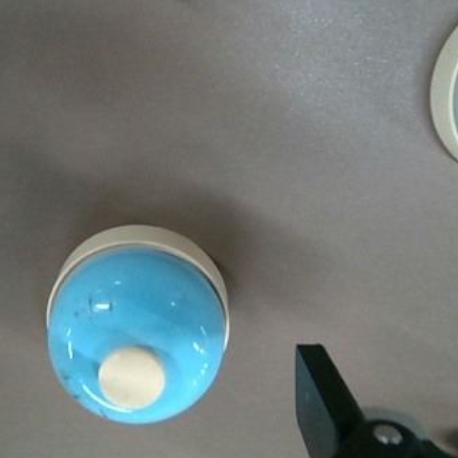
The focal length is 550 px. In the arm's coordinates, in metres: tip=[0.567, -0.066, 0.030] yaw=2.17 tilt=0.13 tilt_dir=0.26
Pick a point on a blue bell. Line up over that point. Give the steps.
Blue bell: at (138, 327)
Going straight down, the gripper lands at: (133, 356)
Offset right in the picture: about 0.002 m
Offset up in the picture: about 0.008 m
Picture right, in the arm's axes = (cos(yaw), sin(yaw)) = (cos(2.17), sin(2.17)) = (-0.564, 0.826)
Picture up, in the arm's axes = (-sin(yaw), cos(yaw)) = (-0.826, -0.564)
Move = offset right * picture right + offset up * picture up = 0.002 * (-0.564, 0.826) + 0.008 * (-0.826, -0.564) = (-0.008, -0.003) m
Target = tip + move = (0.567, -0.066) + (-0.008, -0.003) = (0.559, -0.069) m
Length of the move = sqrt((-0.008)^2 + (-0.003)^2) = 0.009 m
Lined up before the move (within 0.02 m)? 0.009 < 0.02, so yes
